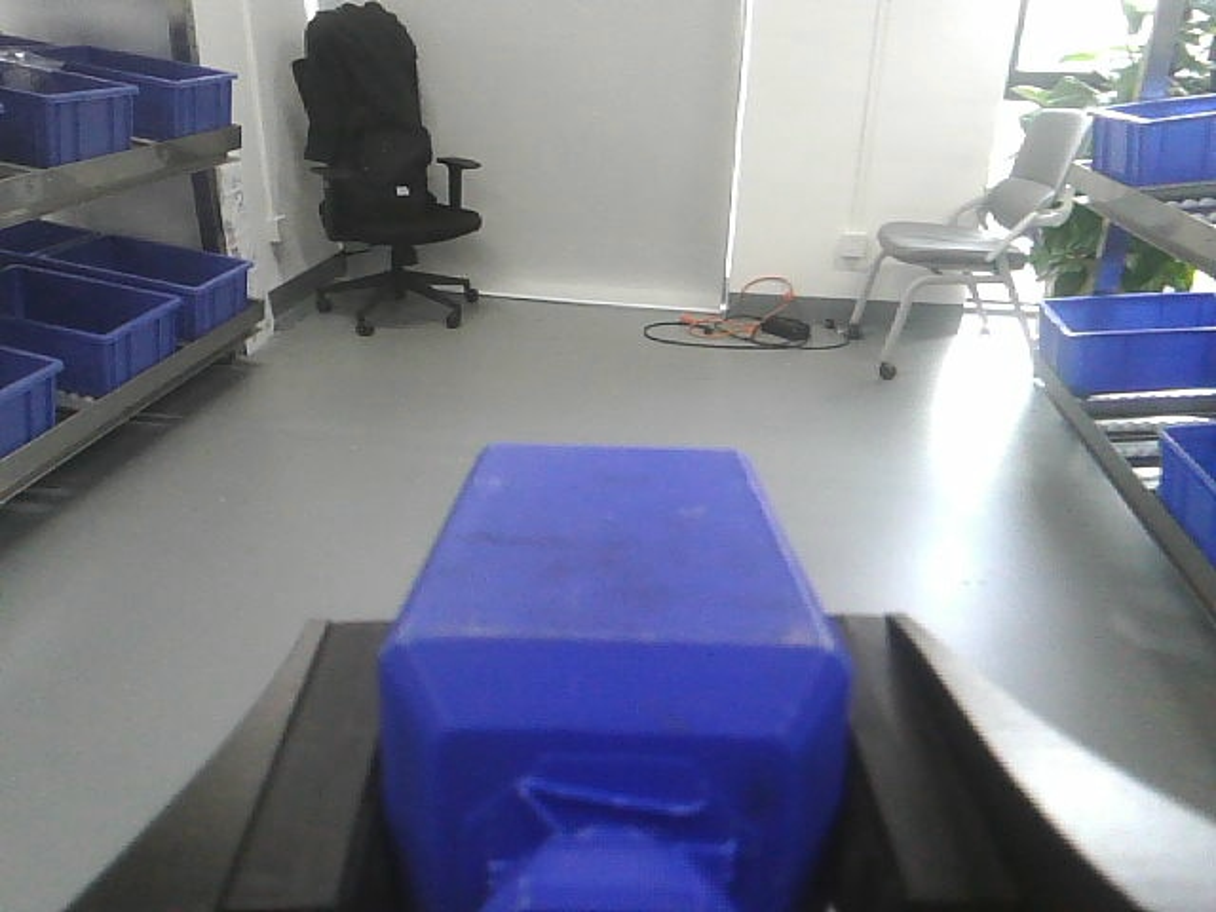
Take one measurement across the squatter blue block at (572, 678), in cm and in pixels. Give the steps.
Real span: about 3.8 cm
Edges: (380, 678), (848, 678)
Span in pixels = 848 - 380 = 468 px
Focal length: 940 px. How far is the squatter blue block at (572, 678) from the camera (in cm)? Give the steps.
Distance from the camera = focal length * real span / span in pixels = 940 * 3.8 / 468 = 7.6 cm
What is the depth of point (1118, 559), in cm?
210.2
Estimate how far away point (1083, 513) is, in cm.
229.9
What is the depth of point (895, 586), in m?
1.99
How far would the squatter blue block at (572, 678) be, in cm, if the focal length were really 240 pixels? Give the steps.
Distance from the camera = focal length * real span / span in pixels = 240 * 3.8 / 468 = 1.9 cm
